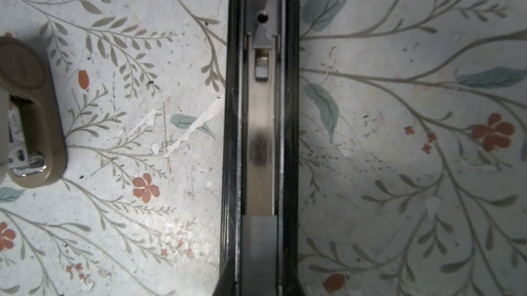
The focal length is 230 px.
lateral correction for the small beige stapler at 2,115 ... 11.0 centimeters to the left
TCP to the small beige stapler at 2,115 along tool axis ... 3.2 centimeters
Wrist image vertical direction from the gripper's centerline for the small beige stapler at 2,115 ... Up
